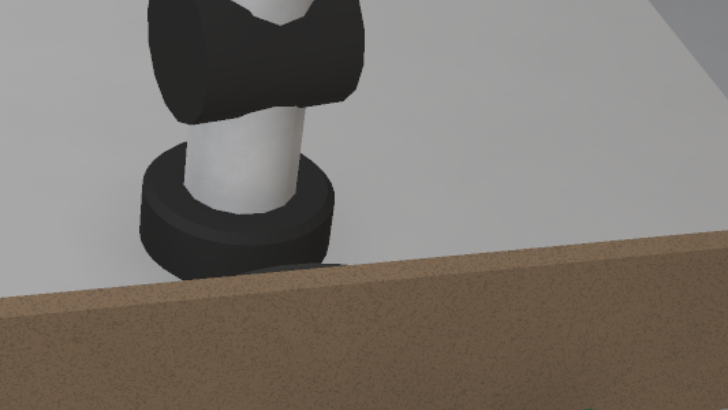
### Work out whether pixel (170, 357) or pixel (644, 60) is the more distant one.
pixel (644, 60)

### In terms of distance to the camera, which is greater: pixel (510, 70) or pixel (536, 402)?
pixel (510, 70)

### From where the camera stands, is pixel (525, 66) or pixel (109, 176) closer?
pixel (109, 176)

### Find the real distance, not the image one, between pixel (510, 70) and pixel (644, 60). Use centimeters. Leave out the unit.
9.2

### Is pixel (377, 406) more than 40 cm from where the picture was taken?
Yes.

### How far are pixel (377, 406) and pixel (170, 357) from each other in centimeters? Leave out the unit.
8.0

